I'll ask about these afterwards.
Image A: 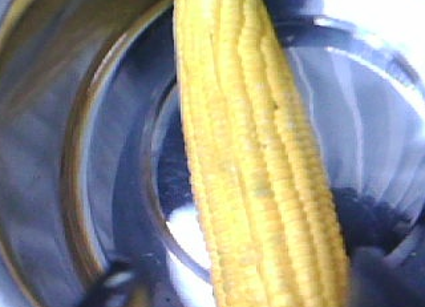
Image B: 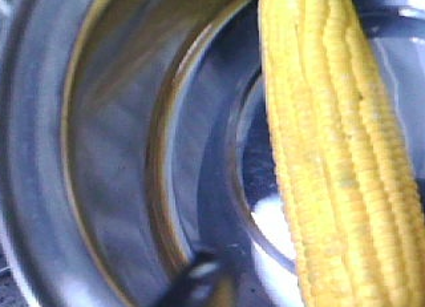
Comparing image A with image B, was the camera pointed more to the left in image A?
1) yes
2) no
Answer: 2) no
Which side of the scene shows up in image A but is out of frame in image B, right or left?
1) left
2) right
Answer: 2) right
